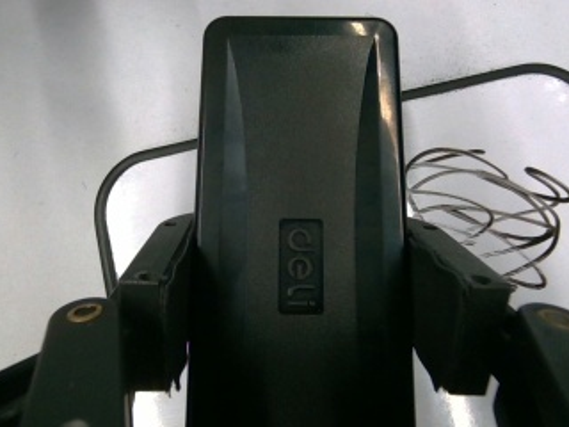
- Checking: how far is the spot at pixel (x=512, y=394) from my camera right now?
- 60 millimetres
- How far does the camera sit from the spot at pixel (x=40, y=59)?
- 128 millimetres
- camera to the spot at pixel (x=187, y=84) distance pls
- 129 millimetres
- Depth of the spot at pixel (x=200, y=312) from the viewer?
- 75 millimetres
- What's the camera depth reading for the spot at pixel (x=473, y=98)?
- 131 millimetres
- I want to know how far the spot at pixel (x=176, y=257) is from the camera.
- 71 millimetres
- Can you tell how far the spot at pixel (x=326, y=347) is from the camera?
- 76 millimetres
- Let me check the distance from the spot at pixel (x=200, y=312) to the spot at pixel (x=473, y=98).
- 111 millimetres
